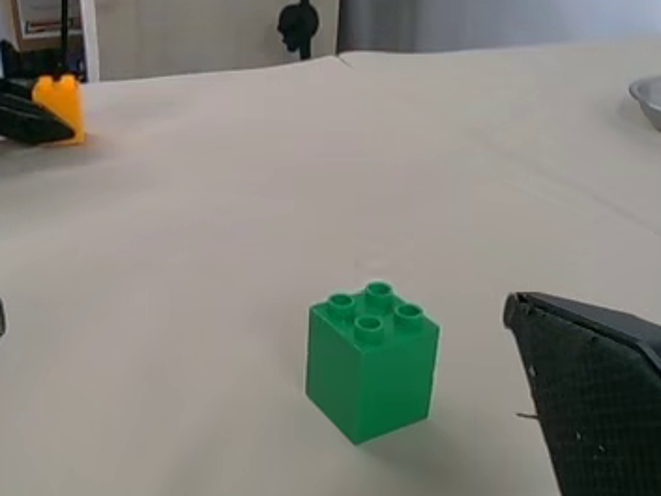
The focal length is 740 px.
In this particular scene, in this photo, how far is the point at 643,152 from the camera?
1.725ft

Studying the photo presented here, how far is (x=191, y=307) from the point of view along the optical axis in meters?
0.318

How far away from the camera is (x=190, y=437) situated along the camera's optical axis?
247mm

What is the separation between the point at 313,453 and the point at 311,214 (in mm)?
190

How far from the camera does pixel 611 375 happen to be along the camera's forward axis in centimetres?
8.4

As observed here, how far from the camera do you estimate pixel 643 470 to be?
0.078 metres

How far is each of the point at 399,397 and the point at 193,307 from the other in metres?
0.108

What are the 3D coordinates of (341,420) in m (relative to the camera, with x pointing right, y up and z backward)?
(0.003, -0.059, -0.254)

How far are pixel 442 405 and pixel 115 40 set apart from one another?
40.17 inches

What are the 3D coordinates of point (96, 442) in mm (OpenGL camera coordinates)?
(-79, -66, -240)

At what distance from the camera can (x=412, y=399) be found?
0.842 ft

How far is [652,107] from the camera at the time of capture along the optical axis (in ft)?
1.836

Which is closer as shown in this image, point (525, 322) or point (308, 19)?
point (525, 322)

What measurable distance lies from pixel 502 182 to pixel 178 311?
0.777ft

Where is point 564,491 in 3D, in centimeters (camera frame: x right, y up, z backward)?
(2.8, -3.0, -9.4)

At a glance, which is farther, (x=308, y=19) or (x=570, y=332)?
(x=308, y=19)

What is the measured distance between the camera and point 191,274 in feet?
1.128

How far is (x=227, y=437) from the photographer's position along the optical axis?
249 millimetres

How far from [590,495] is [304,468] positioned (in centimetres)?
16.1
